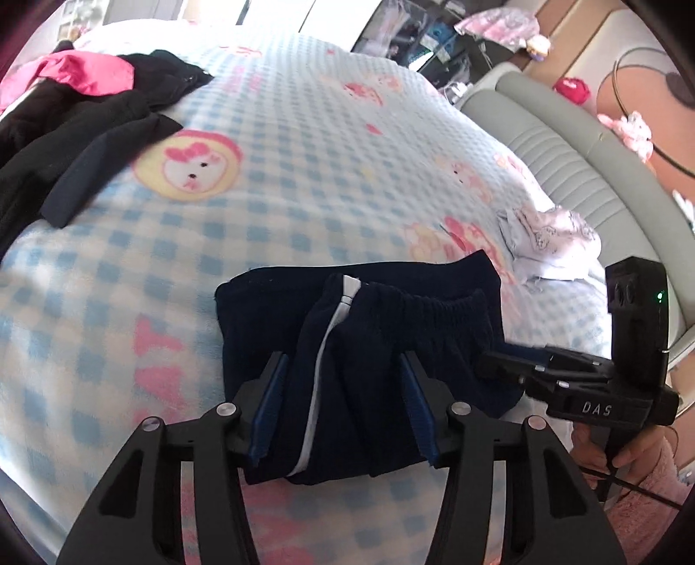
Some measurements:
Work out how far pixel (173, 429) is from the camera's viewpoint. I need it in inches. Just the number.
Answer:
2.5
Q: distance between pixel (195, 346) and pixel (455, 331), in inches? Just the number.
Answer:
5.7
If I'm looking through this camera, how far away is pixel (345, 471), in inches? Just the number.
Answer:
3.9
Distance from camera: which is greater, pixel (195, 346) or pixel (402, 198)?
Answer:
pixel (402, 198)
How far are pixel (417, 78) and pixel (173, 429) from each other, in inches? Just the number.
Answer:
48.6
